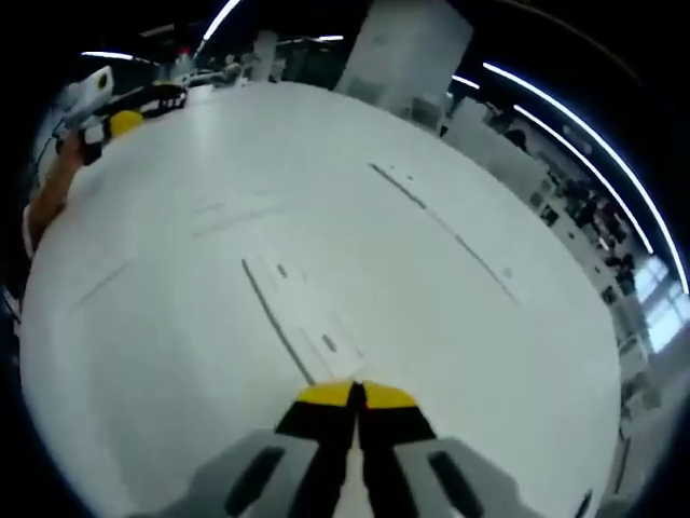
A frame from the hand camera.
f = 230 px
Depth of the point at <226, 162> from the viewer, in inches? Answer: 9.0 in
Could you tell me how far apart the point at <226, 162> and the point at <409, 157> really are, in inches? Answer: 12.7 in
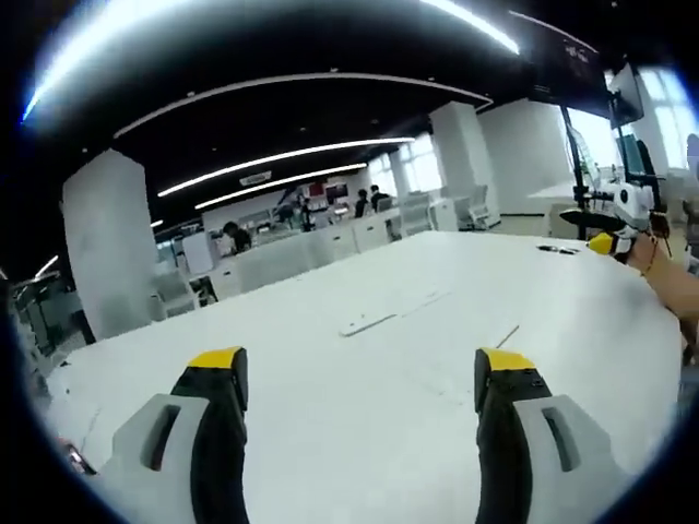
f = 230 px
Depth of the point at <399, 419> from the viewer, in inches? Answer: 9.3 in
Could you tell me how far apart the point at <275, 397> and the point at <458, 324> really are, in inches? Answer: 13.8 in
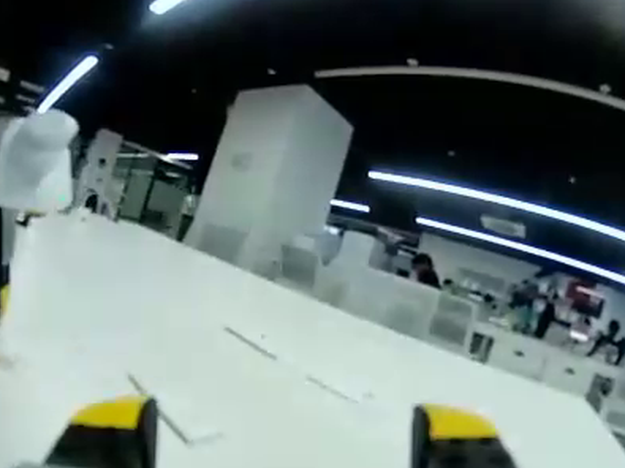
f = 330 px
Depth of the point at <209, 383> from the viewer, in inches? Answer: 11.5 in
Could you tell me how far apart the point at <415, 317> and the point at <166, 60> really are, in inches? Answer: 139.7 in
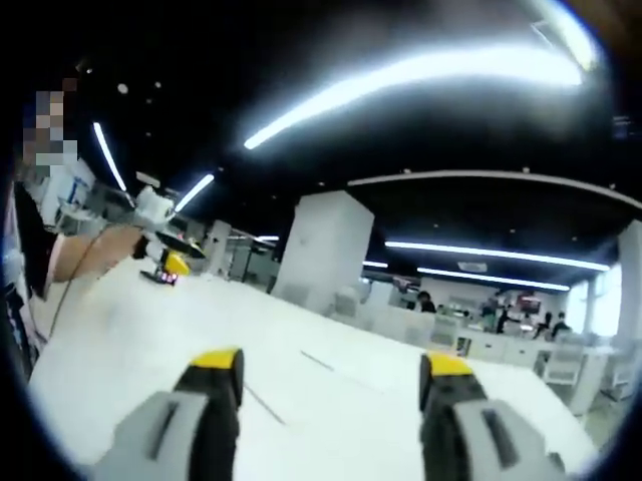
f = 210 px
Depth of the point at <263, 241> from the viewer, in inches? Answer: 195.0 in
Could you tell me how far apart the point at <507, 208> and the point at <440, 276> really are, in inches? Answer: 87.4 in
